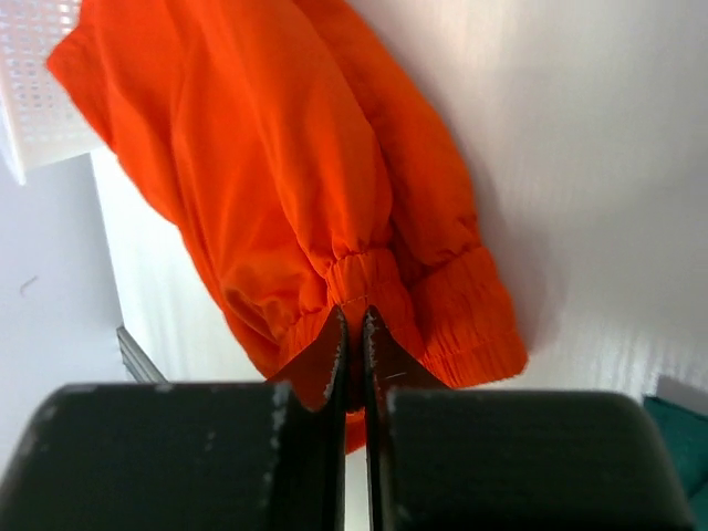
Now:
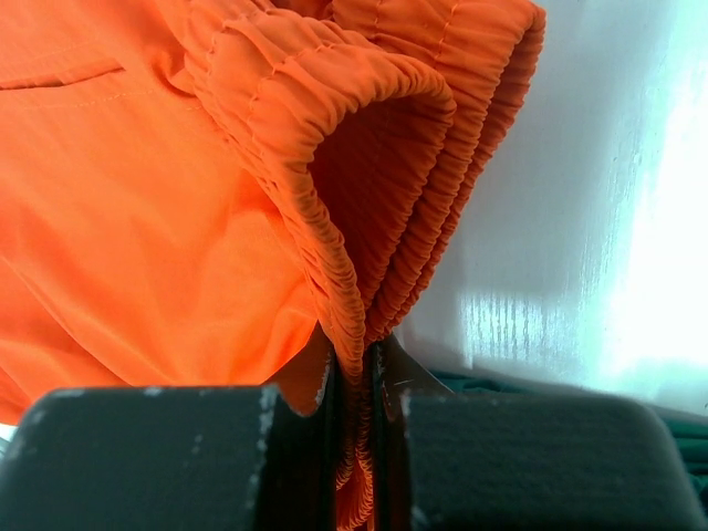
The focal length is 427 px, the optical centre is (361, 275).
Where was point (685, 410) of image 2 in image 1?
out of view
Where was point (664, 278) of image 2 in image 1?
out of view
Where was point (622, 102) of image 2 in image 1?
out of view
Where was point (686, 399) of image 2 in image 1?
out of view
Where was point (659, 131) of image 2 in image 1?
out of view
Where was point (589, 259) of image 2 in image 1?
out of view
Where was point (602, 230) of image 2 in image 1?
out of view
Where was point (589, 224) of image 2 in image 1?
out of view
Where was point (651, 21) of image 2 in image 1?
out of view
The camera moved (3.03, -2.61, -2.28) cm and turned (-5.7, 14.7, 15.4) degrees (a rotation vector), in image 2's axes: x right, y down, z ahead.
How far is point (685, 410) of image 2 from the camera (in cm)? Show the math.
Same point in image 1: out of view, so can't triangulate
Estimated depth ≈ 15.1 cm
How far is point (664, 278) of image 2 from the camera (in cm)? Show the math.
Same point in image 1: out of view, so can't triangulate
Estimated depth ≈ 13.7 cm
